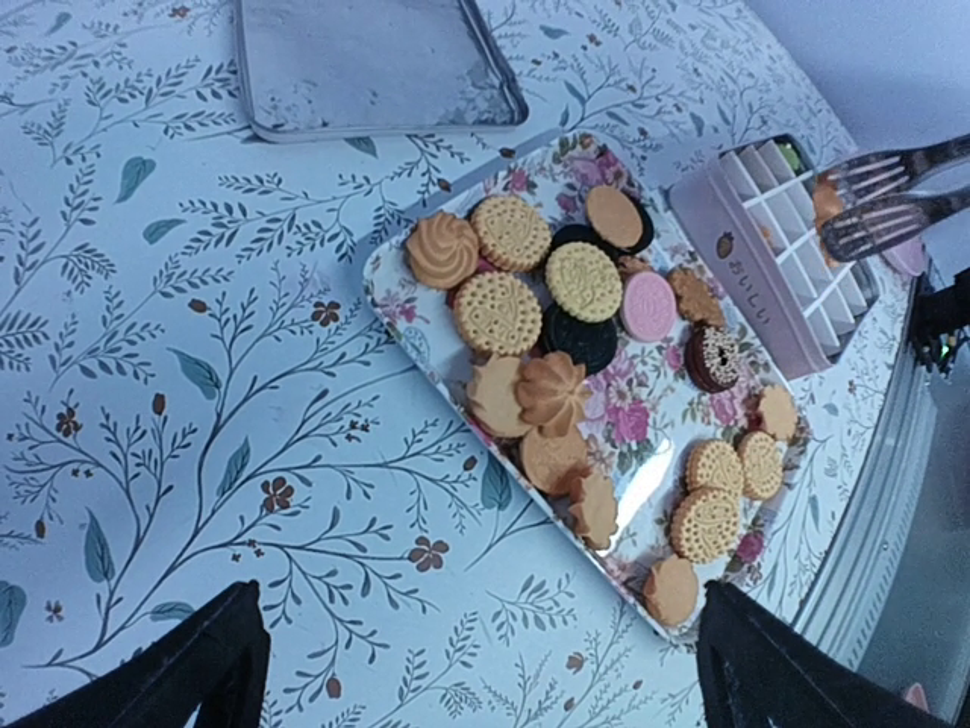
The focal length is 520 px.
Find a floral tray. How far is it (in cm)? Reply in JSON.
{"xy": [647, 413], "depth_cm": 29.8}
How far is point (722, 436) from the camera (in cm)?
32.0
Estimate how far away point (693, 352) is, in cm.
31.6
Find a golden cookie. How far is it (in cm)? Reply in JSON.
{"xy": [584, 281], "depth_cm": 28.0}
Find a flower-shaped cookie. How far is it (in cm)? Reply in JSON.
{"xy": [553, 393], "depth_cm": 25.0}
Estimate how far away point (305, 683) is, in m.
0.192
